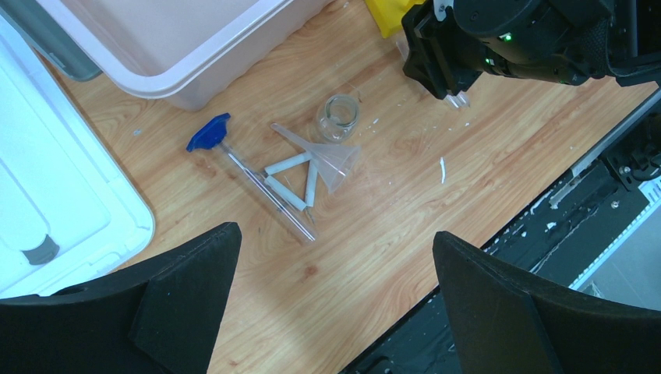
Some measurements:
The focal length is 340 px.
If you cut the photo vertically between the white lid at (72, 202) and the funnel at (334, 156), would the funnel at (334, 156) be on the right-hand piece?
yes

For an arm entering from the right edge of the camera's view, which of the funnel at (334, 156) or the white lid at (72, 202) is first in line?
the funnel

